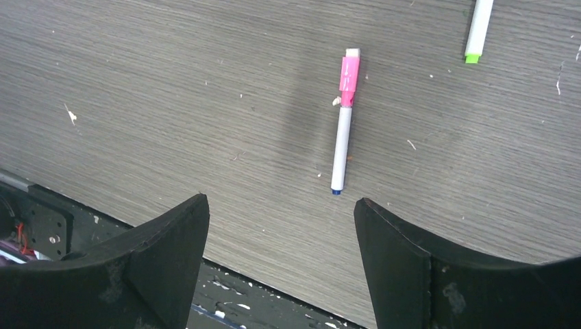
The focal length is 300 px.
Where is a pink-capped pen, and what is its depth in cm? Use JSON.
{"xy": [349, 68], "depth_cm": 21.2}
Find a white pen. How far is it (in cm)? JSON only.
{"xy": [477, 27], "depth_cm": 19.0}
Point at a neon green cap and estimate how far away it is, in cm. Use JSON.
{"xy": [473, 57], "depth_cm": 19.5}
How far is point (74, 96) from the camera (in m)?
0.304
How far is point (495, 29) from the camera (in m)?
0.193
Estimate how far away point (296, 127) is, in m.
0.247
